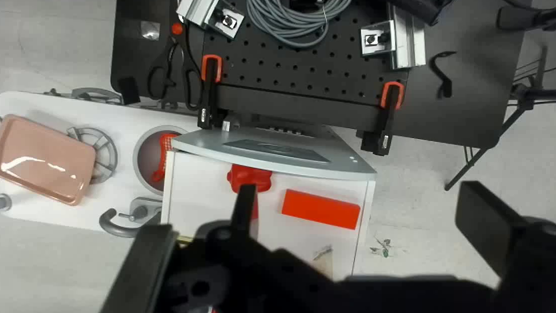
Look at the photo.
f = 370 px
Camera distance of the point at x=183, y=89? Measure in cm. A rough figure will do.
57 cm.
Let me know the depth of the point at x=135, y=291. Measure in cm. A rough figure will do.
9 cm.
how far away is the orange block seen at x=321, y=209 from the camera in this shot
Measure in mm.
436 mm.
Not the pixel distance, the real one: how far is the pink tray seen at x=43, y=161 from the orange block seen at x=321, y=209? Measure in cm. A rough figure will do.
70 cm.
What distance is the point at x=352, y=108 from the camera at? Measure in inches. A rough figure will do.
21 in.
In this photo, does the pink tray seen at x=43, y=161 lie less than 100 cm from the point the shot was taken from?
Yes.
